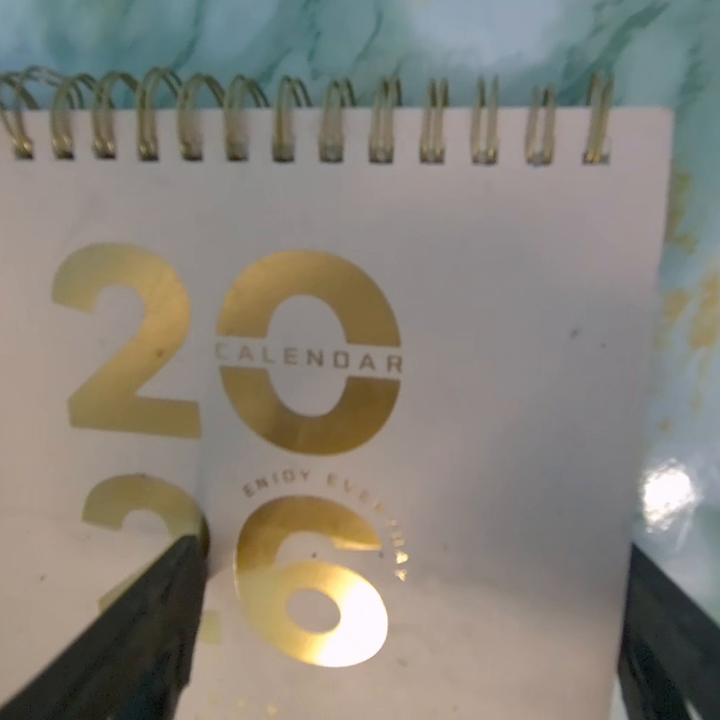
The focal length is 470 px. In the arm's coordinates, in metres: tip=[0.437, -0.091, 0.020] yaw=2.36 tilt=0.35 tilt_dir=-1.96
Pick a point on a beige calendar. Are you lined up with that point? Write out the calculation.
Beige calendar: at (280, 319)
Going straight down, the gripper lands at: (390, 562)
Error right in the image ≈ -0.017 m
Error up in the image ≈ 0.048 m
Image right, in the arm's axes = (cos(yaw), sin(yaw)) = (cos(2.36), sin(2.36)) = (-0.710, 0.704)
Image up, in the arm's axes = (-sin(yaw), cos(yaw)) = (-0.704, -0.710)
Move = error right × image right + error up × image up = -0.017 × (-0.710, 0.704) + 0.048 × (-0.704, -0.710) = (-0.022, -0.046) m
Goal = tip + move = (0.437, -0.091) + (-0.022, -0.046) = (0.415, -0.137) m
Length of the move = √((-0.022)² + (-0.046)²) = 0.051 m
Lined up (within 0.02 m)? 0.051 ≥ 0.02, so no
